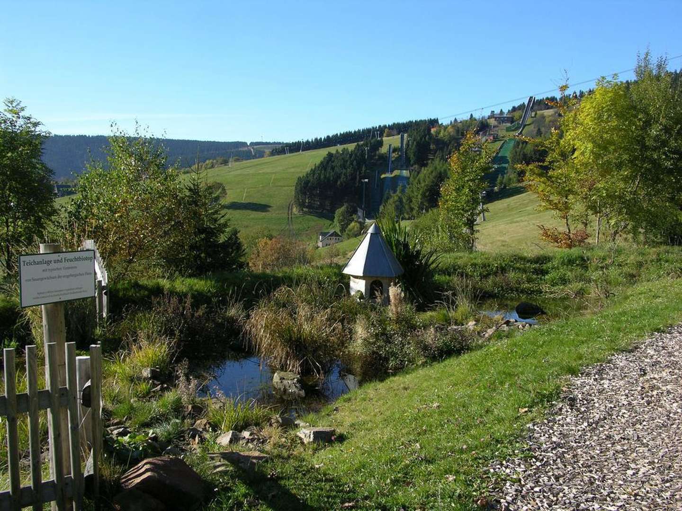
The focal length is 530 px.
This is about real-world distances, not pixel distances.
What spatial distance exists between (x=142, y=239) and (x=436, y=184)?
59.7m

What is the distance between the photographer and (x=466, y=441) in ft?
16.6

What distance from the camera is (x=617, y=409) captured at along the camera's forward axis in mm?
5562

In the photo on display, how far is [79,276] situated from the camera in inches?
187

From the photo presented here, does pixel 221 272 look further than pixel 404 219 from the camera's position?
No

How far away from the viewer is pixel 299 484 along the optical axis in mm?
4652

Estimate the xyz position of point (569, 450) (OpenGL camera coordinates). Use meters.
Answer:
(2.01, -1.73, -4.69)

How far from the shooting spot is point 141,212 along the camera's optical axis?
1430cm

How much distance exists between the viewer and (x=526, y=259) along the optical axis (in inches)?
791

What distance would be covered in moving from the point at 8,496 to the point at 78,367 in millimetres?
946

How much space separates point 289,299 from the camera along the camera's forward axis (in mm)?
12070

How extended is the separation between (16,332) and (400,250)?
874cm

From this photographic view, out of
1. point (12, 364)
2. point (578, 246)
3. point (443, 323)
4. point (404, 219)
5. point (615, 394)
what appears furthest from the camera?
point (404, 219)

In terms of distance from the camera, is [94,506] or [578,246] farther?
[578,246]

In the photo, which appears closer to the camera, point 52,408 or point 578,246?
point 52,408

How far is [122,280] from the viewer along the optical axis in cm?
1276

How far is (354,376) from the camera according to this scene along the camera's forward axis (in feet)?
31.8

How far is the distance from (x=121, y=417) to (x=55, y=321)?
2.25 m

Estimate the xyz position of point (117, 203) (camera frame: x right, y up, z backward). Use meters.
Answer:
(-6.13, 1.43, -14.54)

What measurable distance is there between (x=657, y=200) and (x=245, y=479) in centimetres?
2222

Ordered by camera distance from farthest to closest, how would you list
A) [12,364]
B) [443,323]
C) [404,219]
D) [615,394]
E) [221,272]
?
[404,219], [221,272], [443,323], [615,394], [12,364]

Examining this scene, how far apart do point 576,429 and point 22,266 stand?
5.18 metres

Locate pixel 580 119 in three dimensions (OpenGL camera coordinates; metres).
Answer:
(10.24, 5.81, -22.66)
